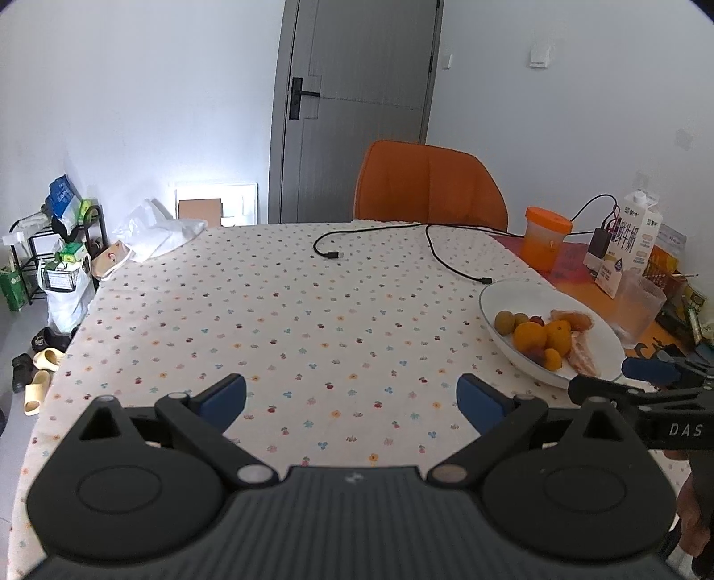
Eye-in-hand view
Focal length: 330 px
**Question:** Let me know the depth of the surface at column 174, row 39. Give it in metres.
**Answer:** 1.10 m

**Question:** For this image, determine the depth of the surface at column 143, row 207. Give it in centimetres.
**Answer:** 136 cm

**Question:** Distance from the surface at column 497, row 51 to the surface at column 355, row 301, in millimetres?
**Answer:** 1438 mm

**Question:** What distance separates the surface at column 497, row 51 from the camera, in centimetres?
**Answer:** 107 cm

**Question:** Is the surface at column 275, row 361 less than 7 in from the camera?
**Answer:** No

